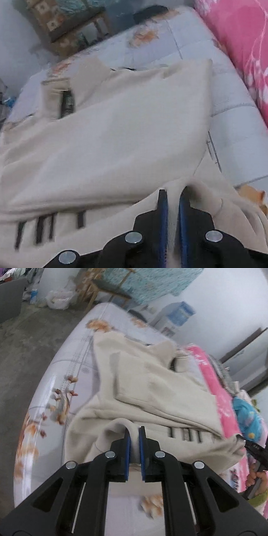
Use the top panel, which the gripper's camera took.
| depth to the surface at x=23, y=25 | 159.8cm |
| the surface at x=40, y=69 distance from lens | 175.2cm |
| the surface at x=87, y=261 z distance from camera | 6.8cm |
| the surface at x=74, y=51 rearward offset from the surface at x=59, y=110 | 139.2cm |
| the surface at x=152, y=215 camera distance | 9.1cm |
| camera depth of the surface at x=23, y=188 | 28.8cm |
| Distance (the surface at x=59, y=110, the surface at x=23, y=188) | 17.1cm |
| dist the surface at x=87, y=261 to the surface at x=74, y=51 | 197.2cm |
